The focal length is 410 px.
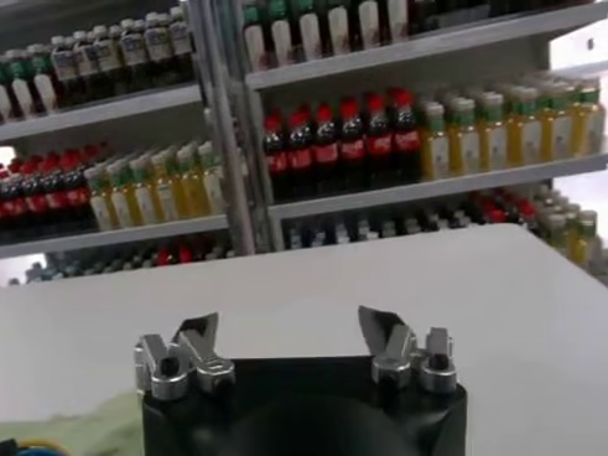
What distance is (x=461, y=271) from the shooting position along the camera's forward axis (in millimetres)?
489

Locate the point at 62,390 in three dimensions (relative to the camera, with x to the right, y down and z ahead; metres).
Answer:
(-0.238, 0.160, 0.387)

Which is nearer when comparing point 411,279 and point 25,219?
point 411,279

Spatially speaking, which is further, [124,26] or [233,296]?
[124,26]

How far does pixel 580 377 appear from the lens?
1.037 ft

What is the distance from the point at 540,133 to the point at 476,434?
3.243 ft

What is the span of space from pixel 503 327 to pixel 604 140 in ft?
3.050

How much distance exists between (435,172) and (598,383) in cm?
84.8

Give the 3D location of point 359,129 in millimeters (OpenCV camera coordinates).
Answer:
(145, -259, 1094)

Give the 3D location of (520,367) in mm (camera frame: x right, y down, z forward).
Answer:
(173, 111, 335)

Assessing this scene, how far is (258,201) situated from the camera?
3.678 feet

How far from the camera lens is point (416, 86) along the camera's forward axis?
1.355 m

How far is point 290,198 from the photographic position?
1.158 m

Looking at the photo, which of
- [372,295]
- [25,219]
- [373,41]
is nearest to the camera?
[372,295]

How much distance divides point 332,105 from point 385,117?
1.026 ft

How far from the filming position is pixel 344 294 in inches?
18.98

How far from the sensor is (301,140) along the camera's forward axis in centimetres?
111.2

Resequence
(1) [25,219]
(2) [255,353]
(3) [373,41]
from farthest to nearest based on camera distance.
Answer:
(1) [25,219] → (3) [373,41] → (2) [255,353]

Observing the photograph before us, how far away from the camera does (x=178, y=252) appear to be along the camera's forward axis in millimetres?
1270

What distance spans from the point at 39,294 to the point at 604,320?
0.736 metres

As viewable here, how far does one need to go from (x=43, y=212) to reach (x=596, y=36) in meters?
1.773

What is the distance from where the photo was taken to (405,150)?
1.097m

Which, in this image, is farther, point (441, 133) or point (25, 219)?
point (25, 219)
